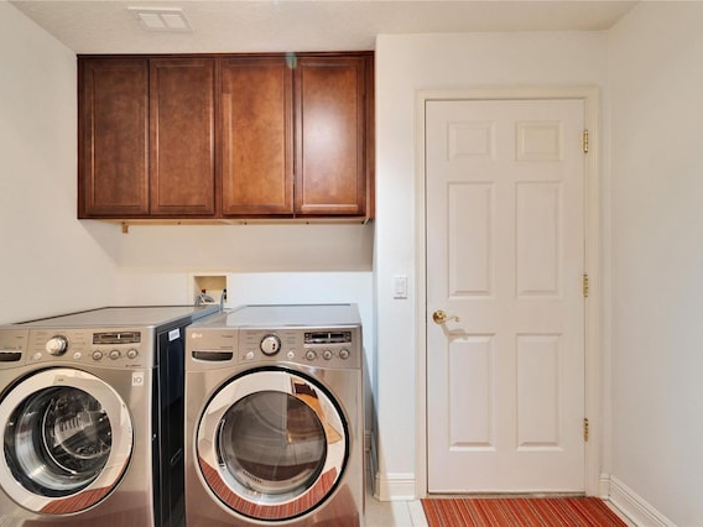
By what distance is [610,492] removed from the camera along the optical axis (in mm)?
1921

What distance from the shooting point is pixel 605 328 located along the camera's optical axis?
76.4 inches

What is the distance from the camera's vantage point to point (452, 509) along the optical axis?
1.87 meters

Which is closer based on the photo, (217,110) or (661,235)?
(661,235)

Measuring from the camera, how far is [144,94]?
207cm

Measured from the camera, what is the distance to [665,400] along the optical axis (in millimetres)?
1605

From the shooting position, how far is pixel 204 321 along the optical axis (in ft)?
5.82

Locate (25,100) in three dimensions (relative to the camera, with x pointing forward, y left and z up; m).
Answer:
(1.80, 1.53, 0.76)

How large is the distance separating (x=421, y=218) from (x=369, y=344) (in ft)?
2.93

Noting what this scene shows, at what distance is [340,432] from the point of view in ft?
5.11

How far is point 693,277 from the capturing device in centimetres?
146

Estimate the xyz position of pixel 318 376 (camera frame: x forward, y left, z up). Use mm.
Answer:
(1557, 134, -459)

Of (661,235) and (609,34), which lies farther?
(609,34)

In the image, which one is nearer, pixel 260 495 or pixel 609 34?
pixel 260 495

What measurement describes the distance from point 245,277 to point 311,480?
4.10ft

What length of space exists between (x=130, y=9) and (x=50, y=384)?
1.64 m

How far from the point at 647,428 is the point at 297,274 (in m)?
1.91

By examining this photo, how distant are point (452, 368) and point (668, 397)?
2.88 ft

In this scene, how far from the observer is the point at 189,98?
208 cm

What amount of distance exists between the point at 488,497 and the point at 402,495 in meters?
0.44

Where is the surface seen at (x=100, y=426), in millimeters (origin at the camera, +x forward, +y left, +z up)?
(1620, 1060, -688)
